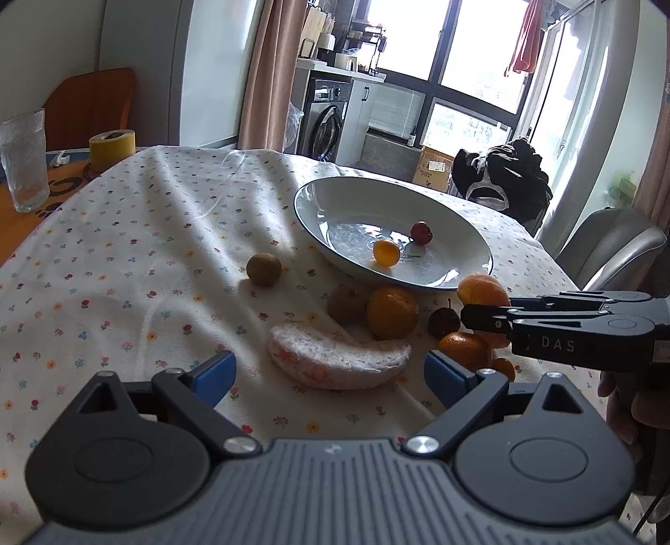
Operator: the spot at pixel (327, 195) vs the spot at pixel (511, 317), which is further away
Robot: the spot at pixel (327, 195)
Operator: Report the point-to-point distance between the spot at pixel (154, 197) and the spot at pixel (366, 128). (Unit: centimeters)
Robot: roughly 260.3 centimetres
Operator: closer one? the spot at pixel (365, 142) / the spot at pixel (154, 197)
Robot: the spot at pixel (154, 197)
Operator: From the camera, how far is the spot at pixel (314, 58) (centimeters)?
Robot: roughly 150.6 centimetres
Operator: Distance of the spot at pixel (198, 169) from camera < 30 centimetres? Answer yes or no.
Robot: no
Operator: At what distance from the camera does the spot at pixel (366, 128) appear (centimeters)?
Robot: roughly 253.3 centimetres
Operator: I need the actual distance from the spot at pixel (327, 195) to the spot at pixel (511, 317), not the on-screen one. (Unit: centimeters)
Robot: roughly 23.3 centimetres
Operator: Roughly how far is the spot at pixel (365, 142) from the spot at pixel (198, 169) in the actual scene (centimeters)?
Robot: roughly 253.6 centimetres
